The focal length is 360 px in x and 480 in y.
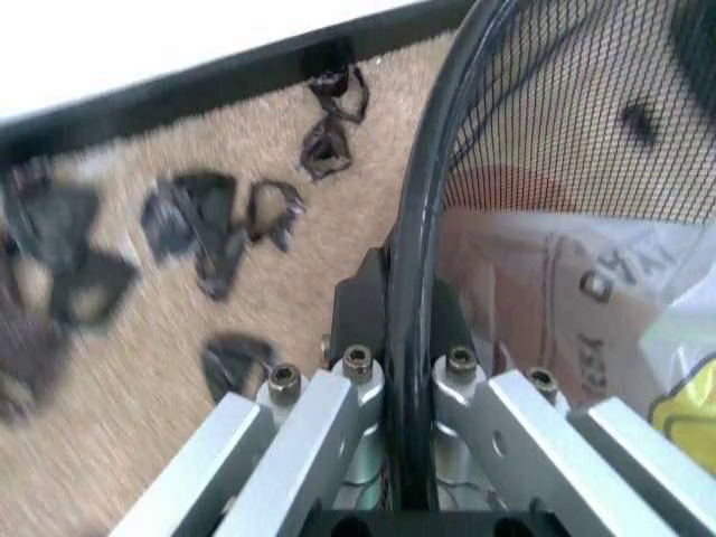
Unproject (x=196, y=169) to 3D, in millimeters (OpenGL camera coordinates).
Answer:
(-159, 76, -361)

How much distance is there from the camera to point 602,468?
2.40 inches

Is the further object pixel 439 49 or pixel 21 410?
pixel 439 49

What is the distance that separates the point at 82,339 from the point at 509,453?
1.160ft

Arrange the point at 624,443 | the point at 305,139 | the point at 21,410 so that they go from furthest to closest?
the point at 305,139
the point at 21,410
the point at 624,443

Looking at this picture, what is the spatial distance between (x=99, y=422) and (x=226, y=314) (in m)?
0.12

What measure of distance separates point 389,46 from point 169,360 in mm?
355

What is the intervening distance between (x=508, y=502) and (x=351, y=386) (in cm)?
3.7

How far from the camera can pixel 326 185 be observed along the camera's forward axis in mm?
396

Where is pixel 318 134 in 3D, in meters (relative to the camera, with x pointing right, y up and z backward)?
(-0.042, 0.114, -0.405)

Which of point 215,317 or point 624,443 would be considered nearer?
point 624,443

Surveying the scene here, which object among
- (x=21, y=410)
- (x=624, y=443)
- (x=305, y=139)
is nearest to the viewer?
(x=624, y=443)

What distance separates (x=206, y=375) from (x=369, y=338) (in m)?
0.27

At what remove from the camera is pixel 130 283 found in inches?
12.80

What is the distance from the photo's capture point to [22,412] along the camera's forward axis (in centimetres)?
28.7

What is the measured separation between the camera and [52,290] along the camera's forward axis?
0.31 meters

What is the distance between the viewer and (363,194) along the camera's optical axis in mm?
407

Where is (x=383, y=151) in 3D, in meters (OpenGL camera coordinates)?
(0.031, 0.105, -0.425)

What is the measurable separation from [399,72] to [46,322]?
41.1cm

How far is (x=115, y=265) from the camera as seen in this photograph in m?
0.32

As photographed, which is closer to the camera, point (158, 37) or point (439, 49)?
point (158, 37)

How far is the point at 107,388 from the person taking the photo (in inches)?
12.04

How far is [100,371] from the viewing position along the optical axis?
1.006ft
